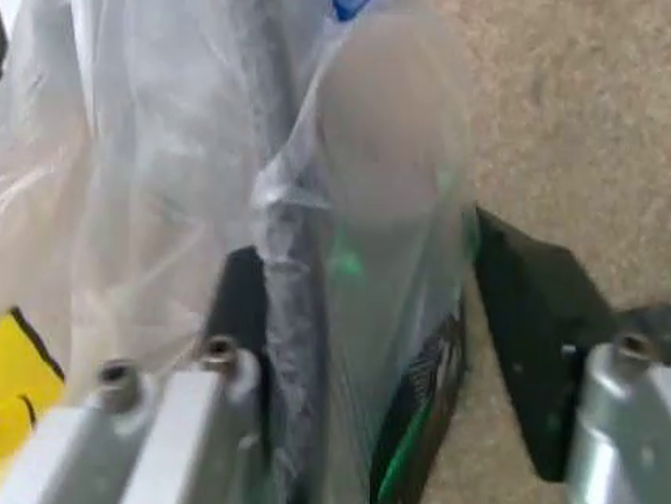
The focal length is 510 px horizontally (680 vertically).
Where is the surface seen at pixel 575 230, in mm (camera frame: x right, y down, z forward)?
(130, -9, 273)

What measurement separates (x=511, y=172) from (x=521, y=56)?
0.054m

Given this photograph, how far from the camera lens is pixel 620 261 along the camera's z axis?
260 millimetres

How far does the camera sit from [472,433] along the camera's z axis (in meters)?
0.291

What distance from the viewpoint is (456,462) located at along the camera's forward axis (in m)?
0.293

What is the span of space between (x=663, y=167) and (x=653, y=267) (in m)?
0.039

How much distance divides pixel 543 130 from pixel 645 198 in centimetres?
6.0

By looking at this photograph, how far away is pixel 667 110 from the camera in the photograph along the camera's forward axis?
0.841ft

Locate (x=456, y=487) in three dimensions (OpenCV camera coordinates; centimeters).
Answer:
(7.0, 10.2, 29.2)

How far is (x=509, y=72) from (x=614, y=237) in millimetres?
97

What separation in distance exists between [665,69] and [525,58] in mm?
73

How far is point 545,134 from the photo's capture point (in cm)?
28.9

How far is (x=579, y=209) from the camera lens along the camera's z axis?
0.274 m

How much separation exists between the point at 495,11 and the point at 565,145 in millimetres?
82

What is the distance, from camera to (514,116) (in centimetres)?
30.1

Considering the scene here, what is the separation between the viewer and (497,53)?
313 millimetres

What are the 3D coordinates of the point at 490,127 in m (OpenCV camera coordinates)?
(0.095, -0.057, 0.309)

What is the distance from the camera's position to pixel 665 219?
251 mm
